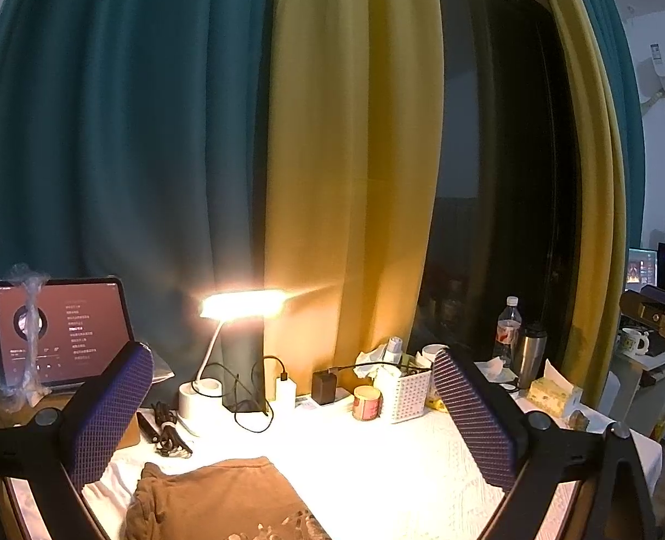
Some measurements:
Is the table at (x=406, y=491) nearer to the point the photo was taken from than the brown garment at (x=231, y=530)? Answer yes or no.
no

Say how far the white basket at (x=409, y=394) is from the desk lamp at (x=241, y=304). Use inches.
16.0 inches

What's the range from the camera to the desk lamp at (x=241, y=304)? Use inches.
19.5 inches

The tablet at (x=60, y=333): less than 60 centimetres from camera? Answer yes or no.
yes

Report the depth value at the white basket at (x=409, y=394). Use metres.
0.666 metres

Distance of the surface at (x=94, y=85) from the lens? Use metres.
0.405 metres

